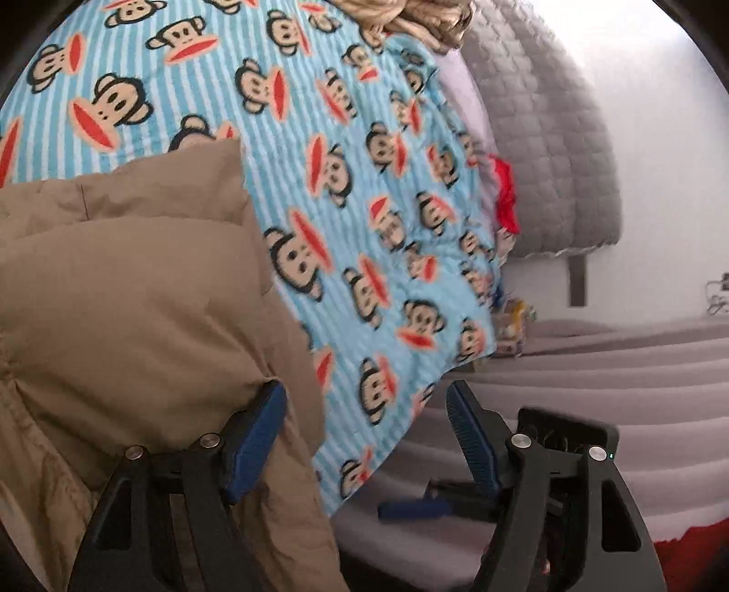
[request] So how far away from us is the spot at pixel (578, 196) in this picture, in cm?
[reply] 64.5
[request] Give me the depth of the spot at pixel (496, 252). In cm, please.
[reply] 52.9
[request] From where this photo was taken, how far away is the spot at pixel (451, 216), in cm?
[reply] 40.2
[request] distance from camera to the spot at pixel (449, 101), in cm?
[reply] 40.3
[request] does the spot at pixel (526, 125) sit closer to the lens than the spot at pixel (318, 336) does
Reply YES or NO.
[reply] NO
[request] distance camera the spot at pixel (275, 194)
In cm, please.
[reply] 22.1
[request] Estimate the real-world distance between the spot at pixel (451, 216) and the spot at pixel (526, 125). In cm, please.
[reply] 56.3
